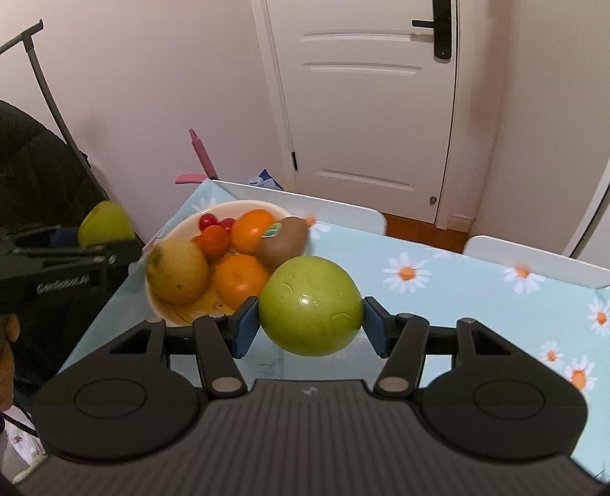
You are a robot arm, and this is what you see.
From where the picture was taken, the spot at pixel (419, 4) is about 27 in away.
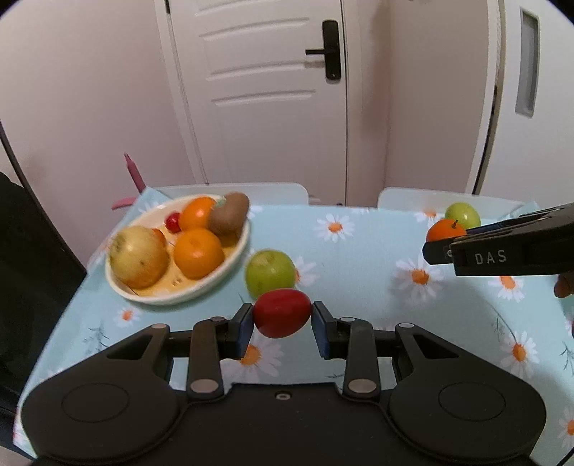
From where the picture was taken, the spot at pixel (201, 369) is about 3 in away.
